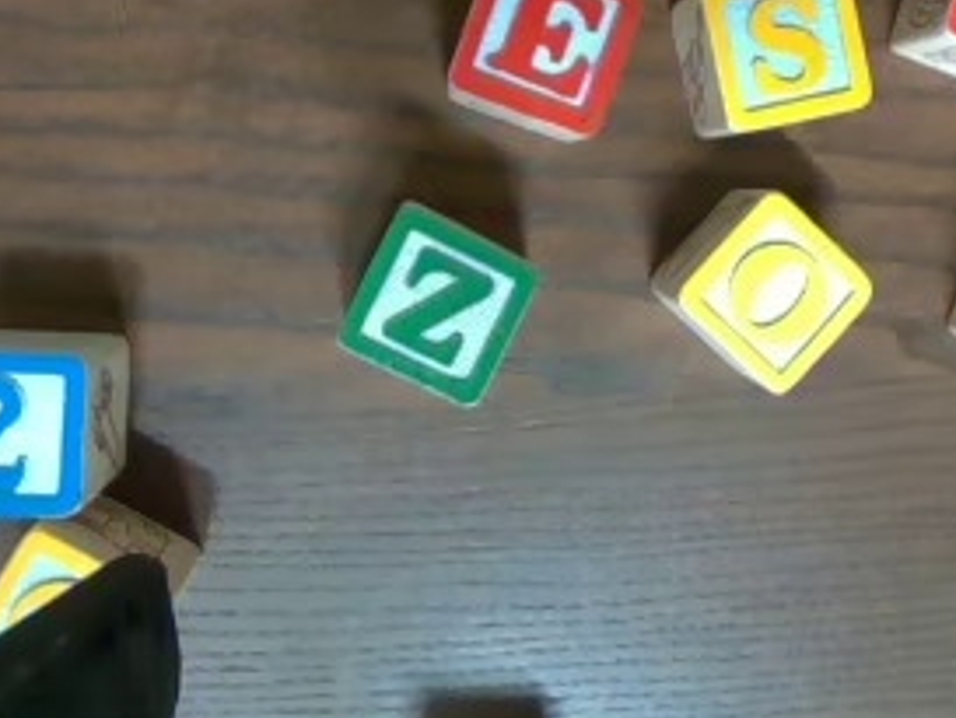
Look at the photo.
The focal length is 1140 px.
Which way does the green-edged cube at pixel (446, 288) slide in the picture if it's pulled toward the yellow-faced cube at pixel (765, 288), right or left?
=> Right
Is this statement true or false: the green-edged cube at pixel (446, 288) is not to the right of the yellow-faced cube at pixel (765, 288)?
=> True
